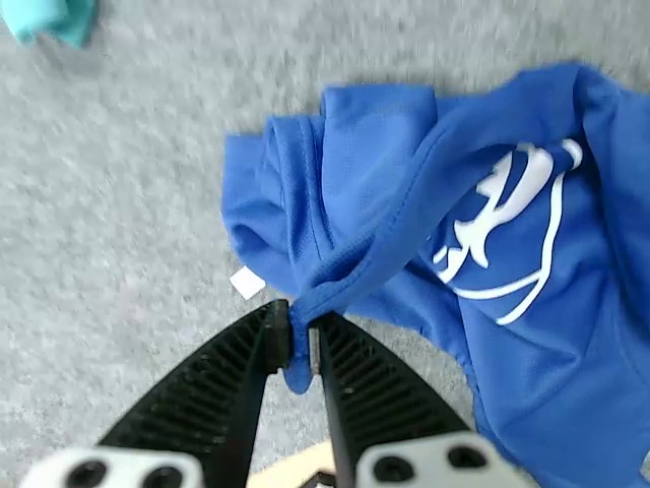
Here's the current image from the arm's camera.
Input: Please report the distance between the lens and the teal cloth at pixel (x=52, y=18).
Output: Around 204 millimetres.
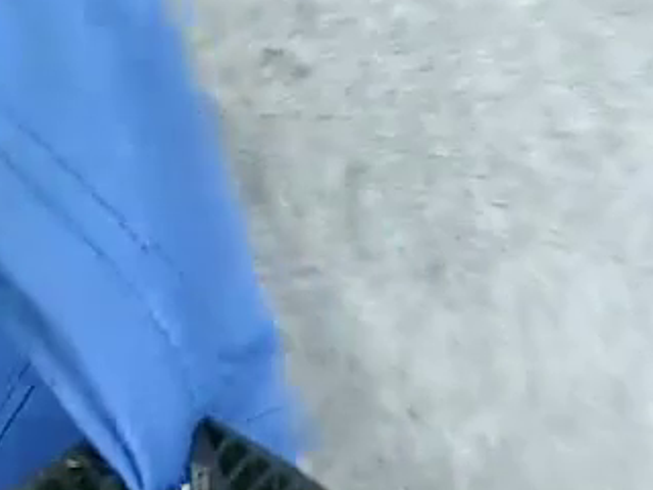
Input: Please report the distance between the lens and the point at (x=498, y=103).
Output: Around 276 millimetres.
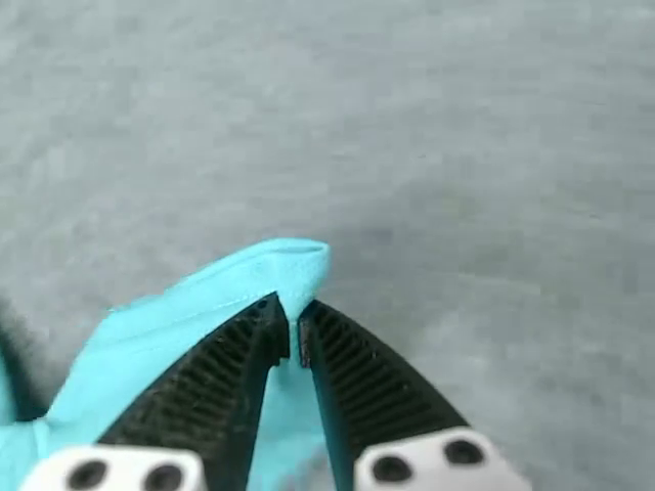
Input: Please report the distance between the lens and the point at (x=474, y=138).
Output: Around 208 millimetres.
